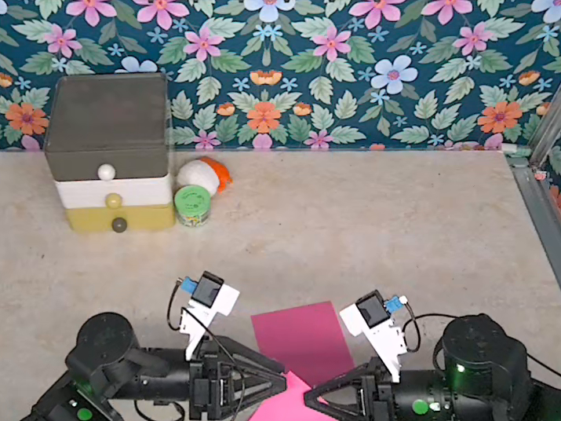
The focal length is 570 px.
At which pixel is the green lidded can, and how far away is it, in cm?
(193, 204), 107.0 cm
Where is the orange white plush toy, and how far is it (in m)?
(198, 170), 1.113 m
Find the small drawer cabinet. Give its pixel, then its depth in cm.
(107, 155), 94.5 cm
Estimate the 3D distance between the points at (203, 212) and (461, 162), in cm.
56.9
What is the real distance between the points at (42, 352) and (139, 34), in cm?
57.9
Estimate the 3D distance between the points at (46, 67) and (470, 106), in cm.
85.1
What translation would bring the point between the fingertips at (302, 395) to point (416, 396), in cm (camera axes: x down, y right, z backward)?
-1.9, 10.9, 5.8
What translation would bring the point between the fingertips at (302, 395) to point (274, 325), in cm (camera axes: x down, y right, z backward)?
-1.1, -0.9, -32.3
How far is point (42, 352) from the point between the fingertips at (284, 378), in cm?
48.6
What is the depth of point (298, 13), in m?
1.012
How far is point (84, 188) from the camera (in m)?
1.008
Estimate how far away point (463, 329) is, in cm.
54.8
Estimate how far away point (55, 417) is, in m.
0.585
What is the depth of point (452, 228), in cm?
111.5
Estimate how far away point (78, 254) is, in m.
1.073
